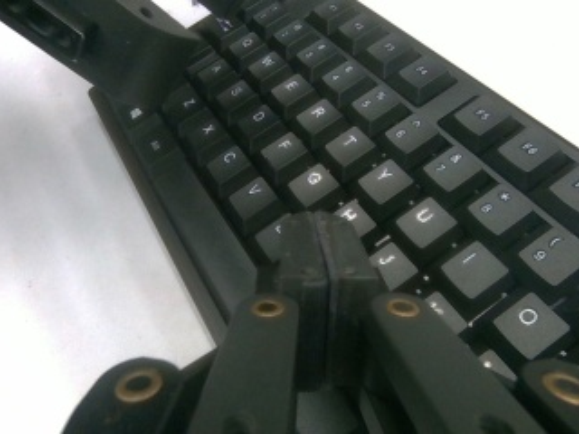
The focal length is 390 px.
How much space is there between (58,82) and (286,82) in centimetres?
14.5

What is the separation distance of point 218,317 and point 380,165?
0.07 meters

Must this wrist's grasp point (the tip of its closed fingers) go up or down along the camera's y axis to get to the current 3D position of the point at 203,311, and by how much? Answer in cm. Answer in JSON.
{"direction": "down", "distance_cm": 2.4}

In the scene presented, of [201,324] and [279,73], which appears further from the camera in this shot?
[279,73]

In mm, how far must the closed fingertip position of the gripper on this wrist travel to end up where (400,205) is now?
35

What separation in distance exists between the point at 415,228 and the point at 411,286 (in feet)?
0.06

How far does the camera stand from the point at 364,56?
15.9 cm

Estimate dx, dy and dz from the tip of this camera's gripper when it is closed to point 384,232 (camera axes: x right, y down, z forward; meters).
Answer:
(0.025, -0.002, 0.014)

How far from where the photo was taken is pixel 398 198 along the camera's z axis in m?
0.13

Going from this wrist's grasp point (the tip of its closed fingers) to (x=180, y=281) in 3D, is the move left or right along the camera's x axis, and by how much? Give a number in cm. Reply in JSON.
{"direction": "left", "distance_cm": 4.7}

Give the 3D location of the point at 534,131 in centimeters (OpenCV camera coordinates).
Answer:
(7.8, -2.7, 12.7)

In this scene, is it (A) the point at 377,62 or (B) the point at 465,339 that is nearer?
(B) the point at 465,339

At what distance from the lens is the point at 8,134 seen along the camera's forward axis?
0.674ft

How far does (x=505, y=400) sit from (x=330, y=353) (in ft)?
0.11

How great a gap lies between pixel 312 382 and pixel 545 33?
0.19m

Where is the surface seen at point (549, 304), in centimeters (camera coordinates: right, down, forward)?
(7.0, 2.4, 10.8)

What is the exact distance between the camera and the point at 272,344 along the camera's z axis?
59 mm

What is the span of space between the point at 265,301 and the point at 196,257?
71 millimetres

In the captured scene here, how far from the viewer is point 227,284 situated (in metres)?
0.12

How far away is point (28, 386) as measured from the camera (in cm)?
13.9

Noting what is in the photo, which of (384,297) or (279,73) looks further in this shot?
(279,73)

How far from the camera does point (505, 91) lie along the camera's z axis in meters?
0.17

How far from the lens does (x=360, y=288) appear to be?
74 mm

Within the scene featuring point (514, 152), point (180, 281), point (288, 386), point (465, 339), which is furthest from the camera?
point (180, 281)

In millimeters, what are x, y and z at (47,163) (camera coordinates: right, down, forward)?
(-119, -26, 190)

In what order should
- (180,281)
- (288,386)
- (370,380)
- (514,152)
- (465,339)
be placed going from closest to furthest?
(288,386), (370,380), (465,339), (514,152), (180,281)

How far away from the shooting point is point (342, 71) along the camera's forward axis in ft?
0.51
